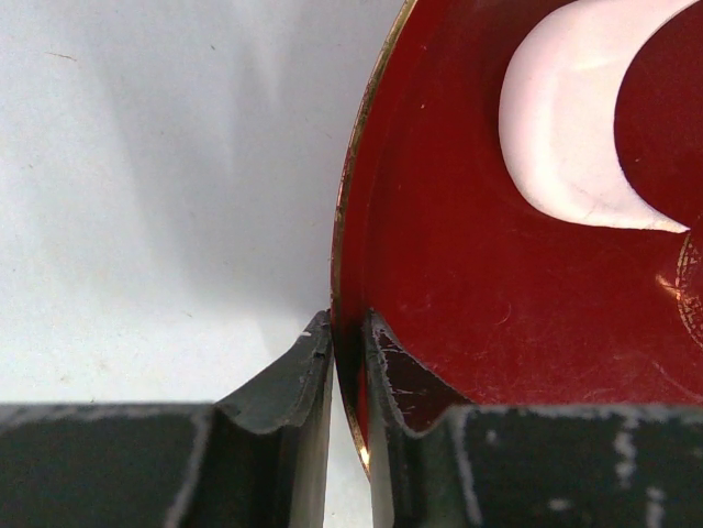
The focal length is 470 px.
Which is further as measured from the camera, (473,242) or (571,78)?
(473,242)

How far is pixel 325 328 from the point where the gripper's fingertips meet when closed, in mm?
22

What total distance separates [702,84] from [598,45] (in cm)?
4.4

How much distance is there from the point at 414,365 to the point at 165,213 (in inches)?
3.63

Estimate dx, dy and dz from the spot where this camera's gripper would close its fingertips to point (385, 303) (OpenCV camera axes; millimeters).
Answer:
(12, -7, 0)

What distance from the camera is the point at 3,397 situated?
0.497ft

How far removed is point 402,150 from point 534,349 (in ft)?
0.26

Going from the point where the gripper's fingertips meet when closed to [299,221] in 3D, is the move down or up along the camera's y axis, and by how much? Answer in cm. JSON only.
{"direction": "up", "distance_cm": 3.3}

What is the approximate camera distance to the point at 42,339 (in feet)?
0.49

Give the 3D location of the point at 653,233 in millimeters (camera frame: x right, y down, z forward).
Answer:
(98, -10, 152)

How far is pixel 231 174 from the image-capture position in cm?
14.5

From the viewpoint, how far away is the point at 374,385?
0.09 m

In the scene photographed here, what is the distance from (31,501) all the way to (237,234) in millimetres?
122

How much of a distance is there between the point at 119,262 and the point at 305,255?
0.191 feet

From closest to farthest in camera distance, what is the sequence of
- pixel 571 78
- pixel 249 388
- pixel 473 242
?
pixel 249 388 < pixel 571 78 < pixel 473 242

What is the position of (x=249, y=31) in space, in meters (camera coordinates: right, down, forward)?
(-0.030, -0.069, 0.139)

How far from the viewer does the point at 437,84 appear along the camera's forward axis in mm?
139

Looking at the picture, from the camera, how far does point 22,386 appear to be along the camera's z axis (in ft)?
0.50

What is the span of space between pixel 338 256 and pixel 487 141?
5.7 cm

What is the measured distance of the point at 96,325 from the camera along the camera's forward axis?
0.15 m

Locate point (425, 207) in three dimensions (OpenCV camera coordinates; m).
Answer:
(0.023, -0.017, 0.145)

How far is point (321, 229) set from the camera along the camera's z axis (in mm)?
150

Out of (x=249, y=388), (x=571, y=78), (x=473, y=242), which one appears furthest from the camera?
(x=473, y=242)

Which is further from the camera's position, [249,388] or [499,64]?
[499,64]

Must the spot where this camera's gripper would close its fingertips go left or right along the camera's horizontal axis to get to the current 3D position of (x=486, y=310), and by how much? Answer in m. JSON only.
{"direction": "right", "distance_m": 0.045}

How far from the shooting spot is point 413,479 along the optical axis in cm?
4.9
